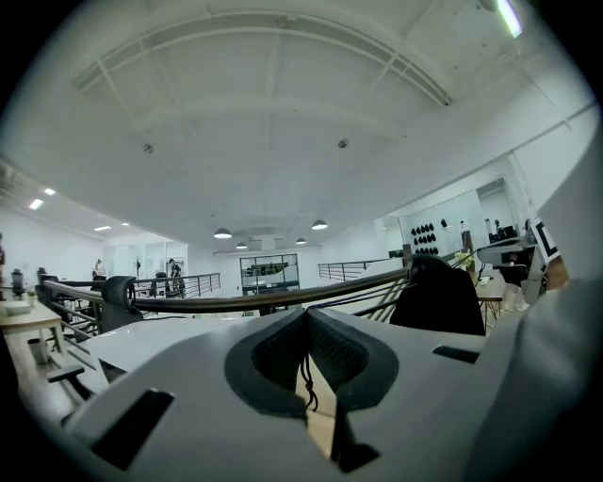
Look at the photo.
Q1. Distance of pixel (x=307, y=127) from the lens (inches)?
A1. 86.4

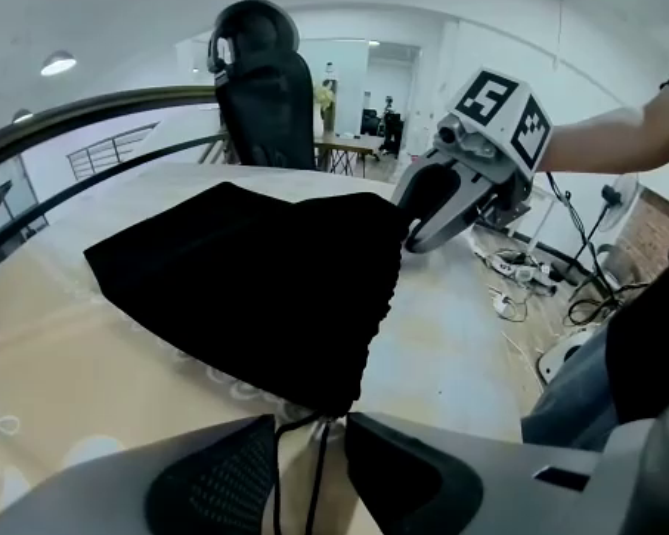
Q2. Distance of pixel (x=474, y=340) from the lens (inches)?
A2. 6.1

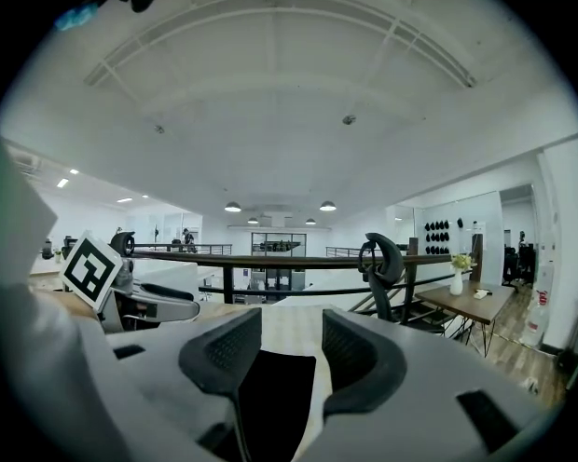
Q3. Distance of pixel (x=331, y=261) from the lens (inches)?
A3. 33.5

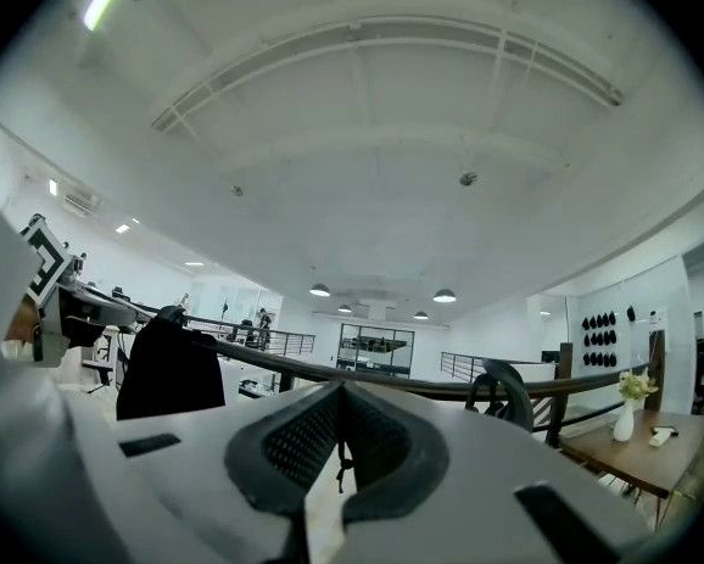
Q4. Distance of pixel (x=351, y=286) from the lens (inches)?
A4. 240.8

